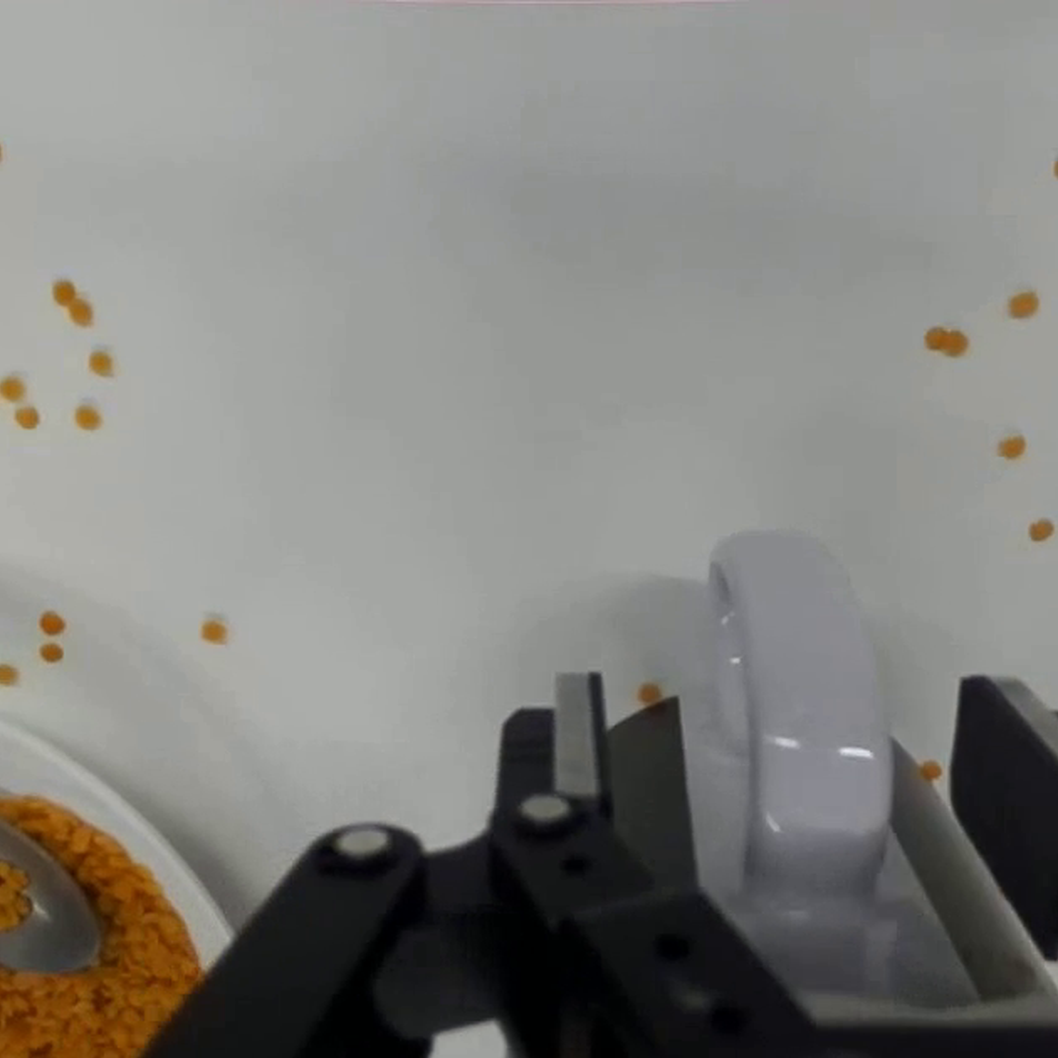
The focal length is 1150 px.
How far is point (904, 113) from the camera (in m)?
0.190
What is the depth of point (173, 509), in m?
0.217
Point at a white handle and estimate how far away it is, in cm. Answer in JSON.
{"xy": [795, 649], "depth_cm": 14.8}
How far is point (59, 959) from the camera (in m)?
0.234
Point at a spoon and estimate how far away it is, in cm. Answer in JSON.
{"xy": [47, 946], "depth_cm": 23.4}
